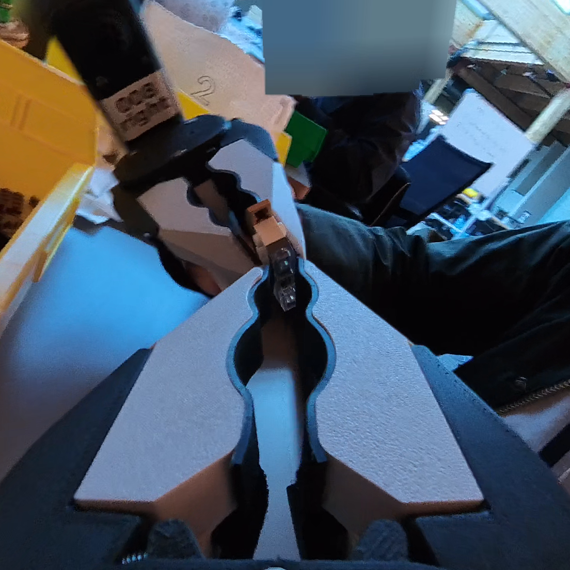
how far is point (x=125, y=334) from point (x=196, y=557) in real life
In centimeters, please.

24.6 centimeters

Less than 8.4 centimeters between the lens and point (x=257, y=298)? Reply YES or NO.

NO

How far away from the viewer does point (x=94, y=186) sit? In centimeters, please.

40.1 centimeters

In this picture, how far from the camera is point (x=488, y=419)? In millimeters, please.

76 millimeters

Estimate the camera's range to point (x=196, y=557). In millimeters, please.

55 millimeters

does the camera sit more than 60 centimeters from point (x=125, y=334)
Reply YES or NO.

NO

